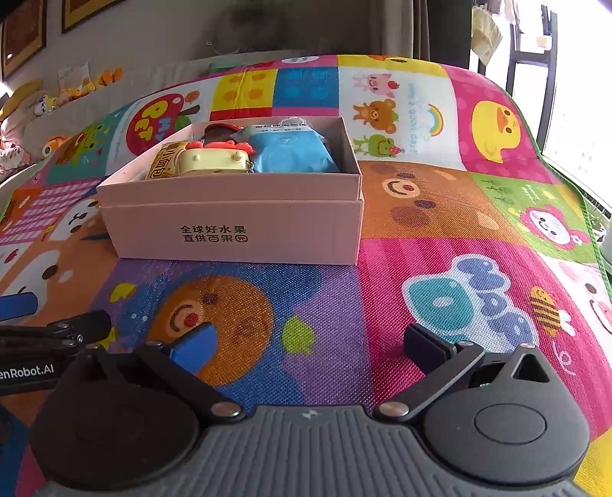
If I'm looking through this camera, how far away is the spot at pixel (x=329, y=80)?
387mm

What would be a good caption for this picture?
An open pink box of small items sits on a colorful patchwork cover printed with cartoon animals.

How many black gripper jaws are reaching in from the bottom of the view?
There are two black gripper jaws.

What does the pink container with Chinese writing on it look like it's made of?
Cardboard

